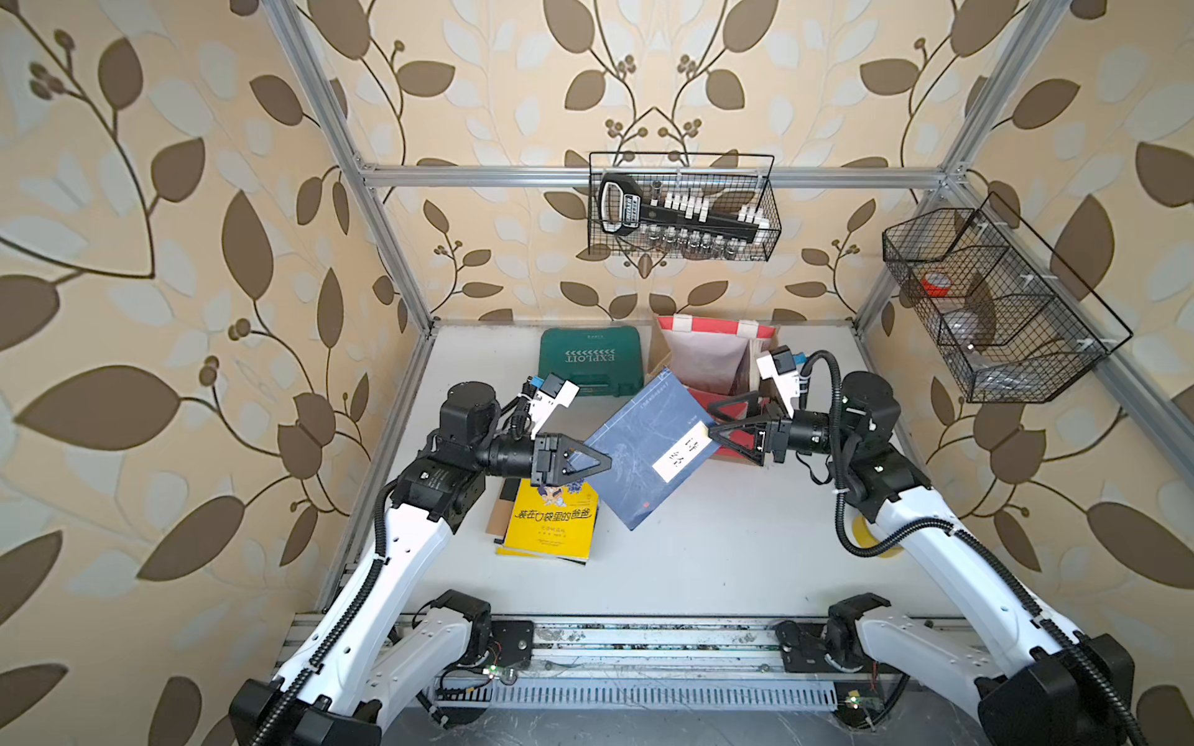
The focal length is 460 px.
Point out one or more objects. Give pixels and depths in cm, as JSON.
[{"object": "green plastic tool case", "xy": [607, 360], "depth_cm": 107.8}, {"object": "aluminium frame", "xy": [372, 176], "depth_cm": 92.4}, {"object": "black brown cover book", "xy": [498, 521], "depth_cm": 79.1}, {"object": "aluminium base rail", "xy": [609, 662], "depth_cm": 73.7}, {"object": "black socket wrench set", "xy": [680, 217], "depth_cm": 84.5}, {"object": "red tape roll", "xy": [934, 283], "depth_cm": 81.8}]
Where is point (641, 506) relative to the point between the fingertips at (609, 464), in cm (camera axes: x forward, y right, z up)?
-0.2, 4.2, -5.5
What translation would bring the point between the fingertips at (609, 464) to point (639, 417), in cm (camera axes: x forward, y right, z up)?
0.8, 4.0, 6.2
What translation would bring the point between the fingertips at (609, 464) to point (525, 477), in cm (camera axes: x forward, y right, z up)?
-2.6, -10.7, -1.0
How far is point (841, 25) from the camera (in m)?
0.746
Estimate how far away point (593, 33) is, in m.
0.757
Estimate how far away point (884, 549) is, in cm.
50.4
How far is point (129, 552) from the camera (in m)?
0.521
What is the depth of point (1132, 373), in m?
0.588
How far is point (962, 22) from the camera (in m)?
0.741
